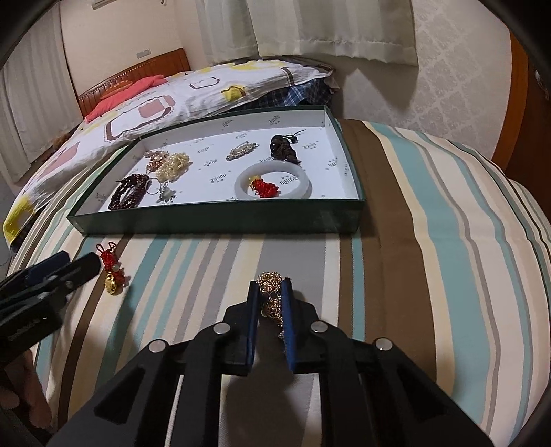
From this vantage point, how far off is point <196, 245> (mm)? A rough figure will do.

163

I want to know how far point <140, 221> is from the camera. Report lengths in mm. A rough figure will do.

163

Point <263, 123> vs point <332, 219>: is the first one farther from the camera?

yep

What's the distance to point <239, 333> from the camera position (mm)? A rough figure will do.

74

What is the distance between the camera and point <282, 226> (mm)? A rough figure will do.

152

